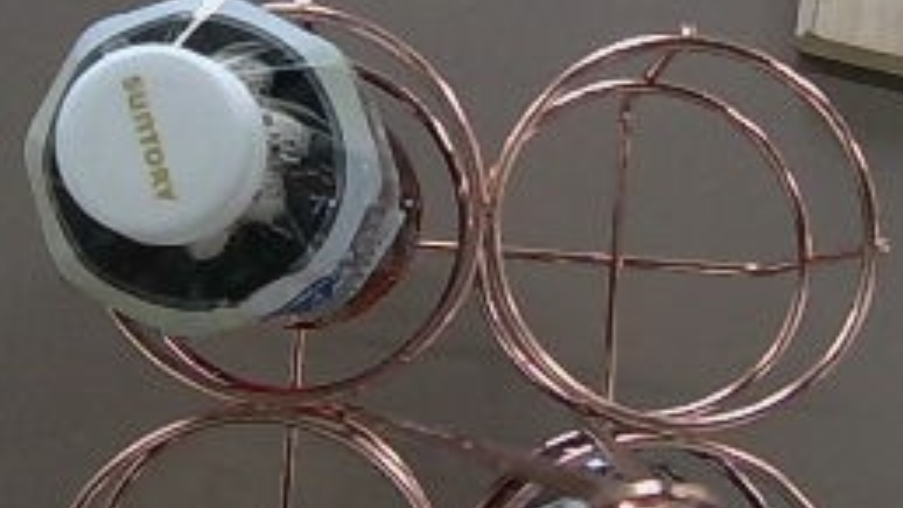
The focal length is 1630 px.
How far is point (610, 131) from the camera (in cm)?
54.4
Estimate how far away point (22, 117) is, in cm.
51.1
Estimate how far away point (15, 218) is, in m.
0.501
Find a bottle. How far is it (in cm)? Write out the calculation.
Location: (218, 176)
Edges: (38, 213), (385, 126)
Apparent size = √((385 − 38)² + (213 − 126)²) = 358 px
True size ≈ 6.9 cm
Depth = focal length × true size / apparent size = 1630 × 6.9 / 358 = 31.4 cm
